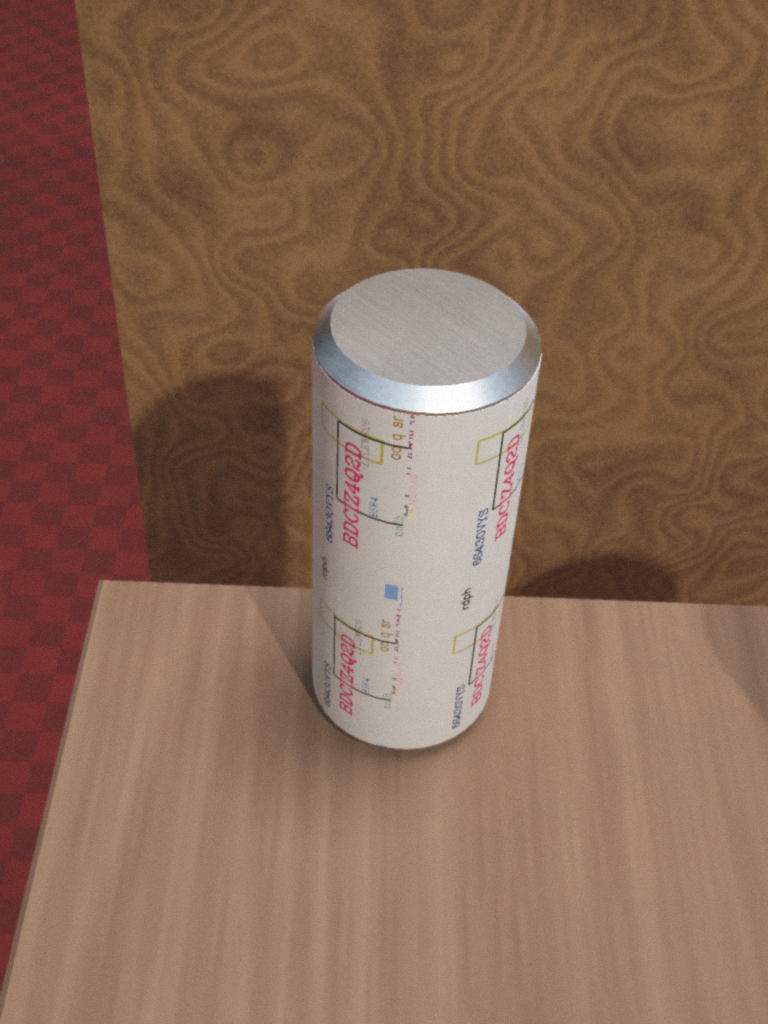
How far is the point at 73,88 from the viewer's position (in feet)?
6.54

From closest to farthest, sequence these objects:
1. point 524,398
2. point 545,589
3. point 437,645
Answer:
point 524,398 < point 437,645 < point 545,589

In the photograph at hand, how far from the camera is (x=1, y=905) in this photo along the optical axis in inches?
40.31

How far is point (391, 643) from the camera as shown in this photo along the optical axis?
335 mm

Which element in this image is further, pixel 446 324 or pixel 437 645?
pixel 437 645

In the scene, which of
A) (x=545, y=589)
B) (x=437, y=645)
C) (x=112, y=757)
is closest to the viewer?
(x=437, y=645)

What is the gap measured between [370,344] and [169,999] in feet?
0.55

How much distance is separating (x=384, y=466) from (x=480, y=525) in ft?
0.10

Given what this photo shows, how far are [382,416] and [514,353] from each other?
33 millimetres

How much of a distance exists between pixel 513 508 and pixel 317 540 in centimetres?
5.1

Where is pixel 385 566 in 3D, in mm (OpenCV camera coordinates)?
(0, 13, 315)

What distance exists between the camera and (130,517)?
1.34m

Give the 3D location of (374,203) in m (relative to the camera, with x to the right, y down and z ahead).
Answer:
(-0.003, -0.106, 0.443)

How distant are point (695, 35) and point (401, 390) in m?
0.19

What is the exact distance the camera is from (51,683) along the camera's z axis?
1.18 metres

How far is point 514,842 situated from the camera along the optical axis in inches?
13.88

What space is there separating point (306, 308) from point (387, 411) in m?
0.20

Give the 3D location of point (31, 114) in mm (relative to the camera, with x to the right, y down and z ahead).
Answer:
(-528, -595, 1930)

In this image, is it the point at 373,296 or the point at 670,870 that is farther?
the point at 670,870

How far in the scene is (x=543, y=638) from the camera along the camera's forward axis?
40.5cm

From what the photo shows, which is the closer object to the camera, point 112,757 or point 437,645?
point 437,645

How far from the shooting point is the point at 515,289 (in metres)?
0.47

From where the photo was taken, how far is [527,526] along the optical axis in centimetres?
55.2
